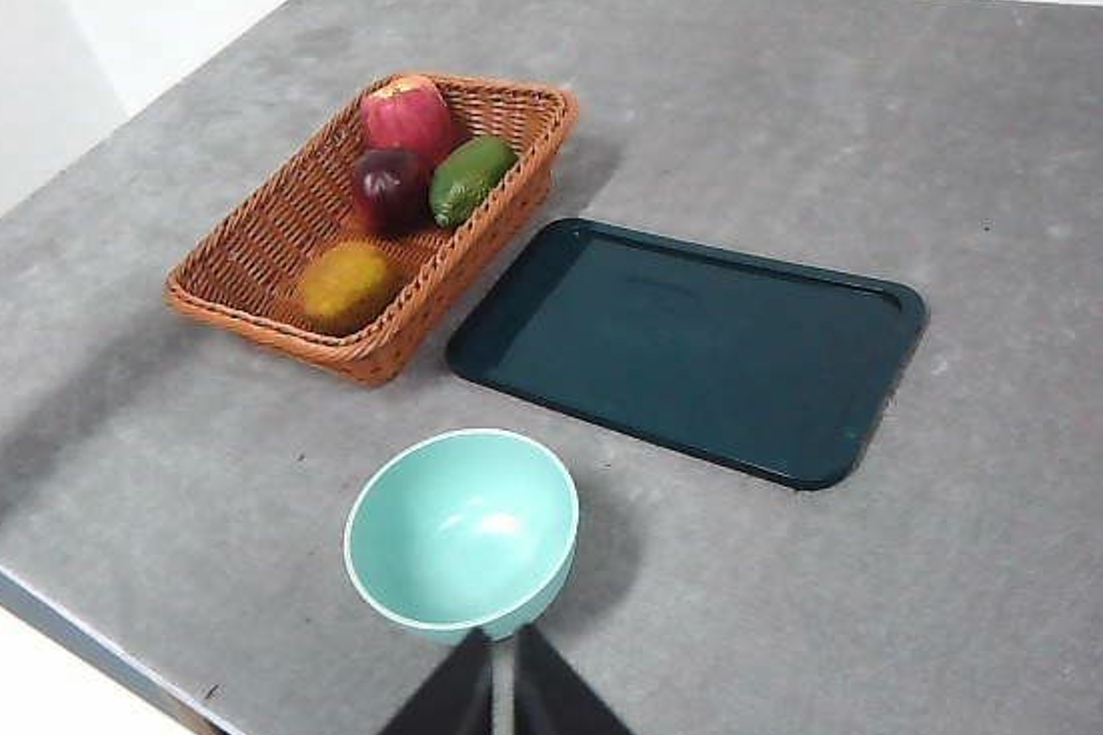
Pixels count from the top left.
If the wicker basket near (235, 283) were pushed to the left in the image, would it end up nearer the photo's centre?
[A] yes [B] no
B

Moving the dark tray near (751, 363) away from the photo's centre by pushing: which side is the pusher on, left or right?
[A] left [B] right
A

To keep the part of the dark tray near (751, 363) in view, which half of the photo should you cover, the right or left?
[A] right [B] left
B

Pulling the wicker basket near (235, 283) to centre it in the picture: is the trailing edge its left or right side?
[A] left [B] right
A

